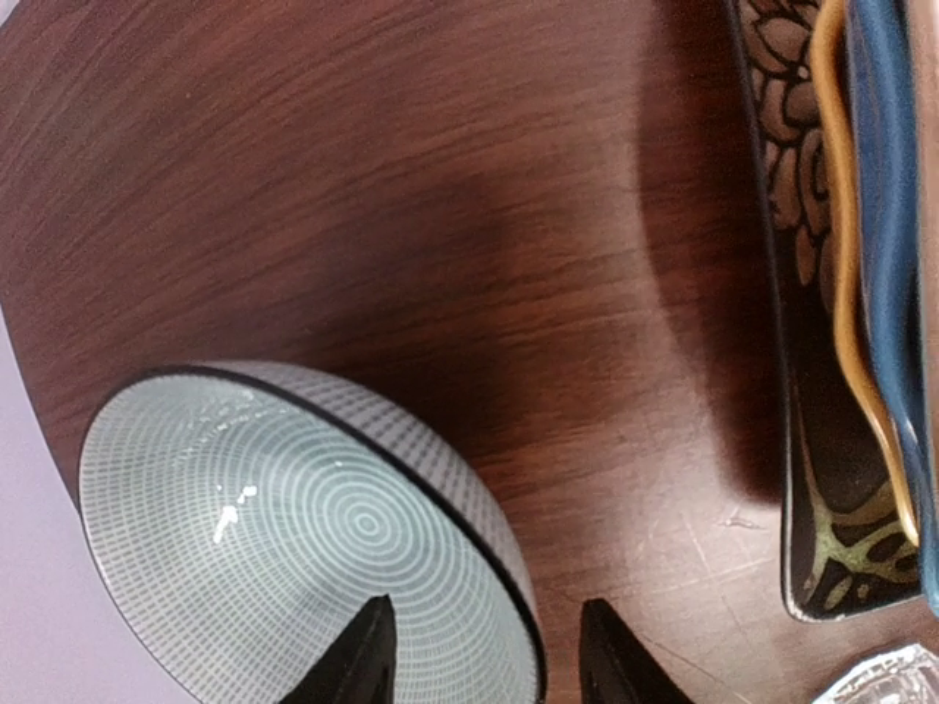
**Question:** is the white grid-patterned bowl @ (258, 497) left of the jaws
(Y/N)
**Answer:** Y

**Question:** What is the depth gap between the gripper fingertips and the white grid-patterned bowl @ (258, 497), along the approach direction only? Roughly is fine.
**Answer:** 3 cm

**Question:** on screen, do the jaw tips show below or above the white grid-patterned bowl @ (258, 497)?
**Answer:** below

